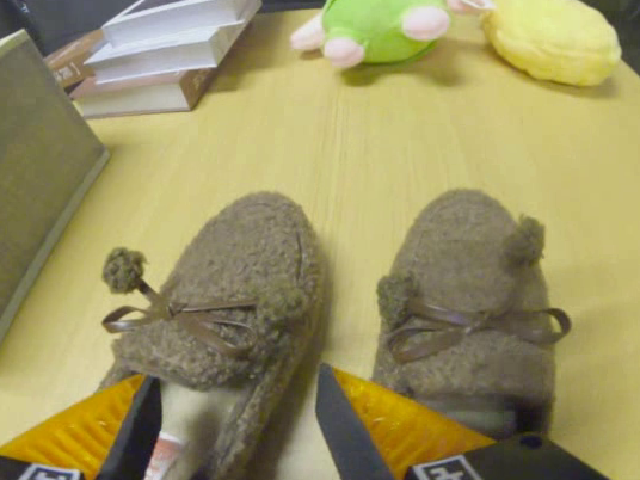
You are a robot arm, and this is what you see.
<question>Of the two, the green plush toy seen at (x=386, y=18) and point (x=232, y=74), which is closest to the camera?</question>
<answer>The green plush toy seen at (x=386, y=18).</answer>
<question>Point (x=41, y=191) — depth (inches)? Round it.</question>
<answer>11 in.</answer>
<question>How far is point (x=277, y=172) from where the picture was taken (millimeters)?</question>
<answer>305 mm.</answer>
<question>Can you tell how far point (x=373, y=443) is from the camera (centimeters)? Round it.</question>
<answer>9 cm.</answer>
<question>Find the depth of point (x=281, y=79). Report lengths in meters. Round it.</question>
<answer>0.39 m.</answer>
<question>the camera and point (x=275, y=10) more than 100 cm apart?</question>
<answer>No.</answer>
